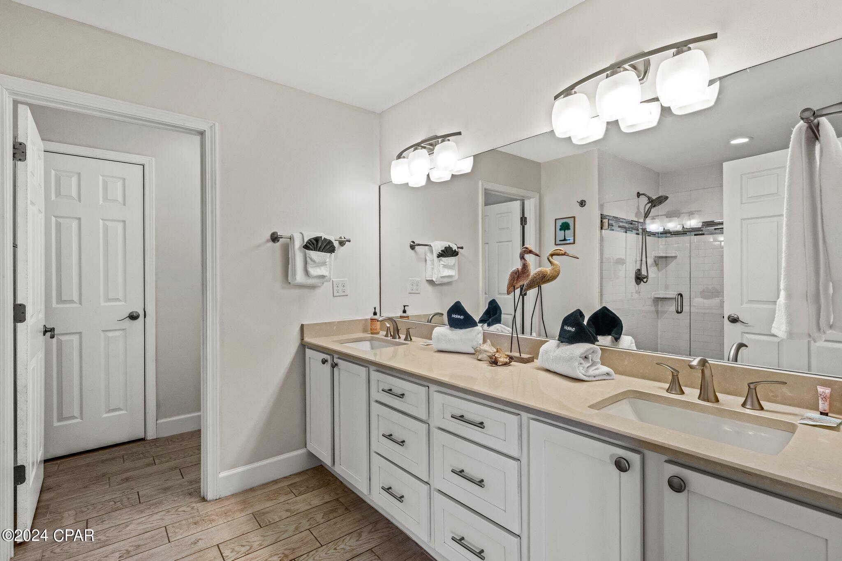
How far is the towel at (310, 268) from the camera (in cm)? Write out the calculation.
Edges: (311, 232), (311, 285)
Real size ≈ 34.0 cm
Size in the image = 285 - 232 = 53 px
Focal length ≈ 400 px
Depth = focal length · real size / size in the image = 400 · 34.0 / 53 = 256.6 cm
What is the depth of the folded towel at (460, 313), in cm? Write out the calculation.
Edges: (455, 301), (476, 326)
Real size ≈ 17.5 cm
Size in the image = √((476 - 455)² + (326 - 301)²) = 33 px
Depth = focal length · real size / size in the image = 400 · 17.5 / 33 = 212.1 cm
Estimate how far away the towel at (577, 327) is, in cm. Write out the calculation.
Edges: (557, 339), (597, 339)
Real size ≈ 16.5 cm
Size in the image = 597 - 557 = 40 px
Depth = focal length · real size / size in the image = 400 · 16.5 / 40 = 165.0 cm
